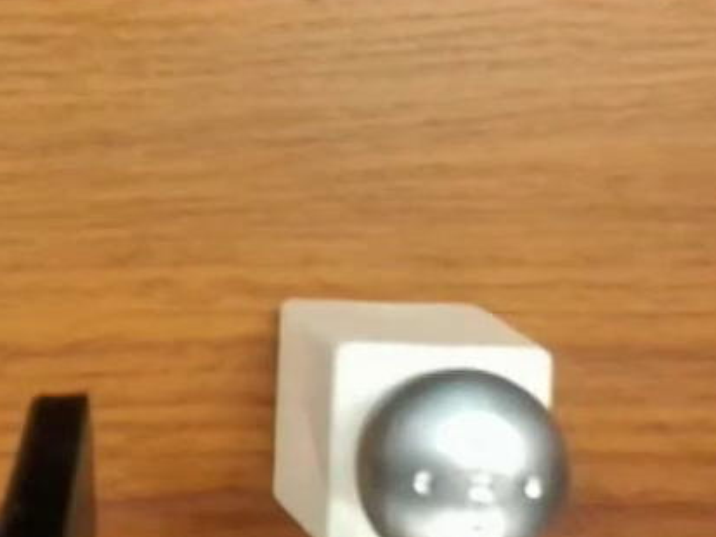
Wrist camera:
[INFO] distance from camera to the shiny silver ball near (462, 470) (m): 0.175
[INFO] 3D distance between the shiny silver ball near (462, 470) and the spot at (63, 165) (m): 0.095
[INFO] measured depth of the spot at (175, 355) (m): 0.227
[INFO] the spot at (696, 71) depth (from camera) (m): 0.240
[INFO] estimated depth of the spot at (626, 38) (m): 0.238
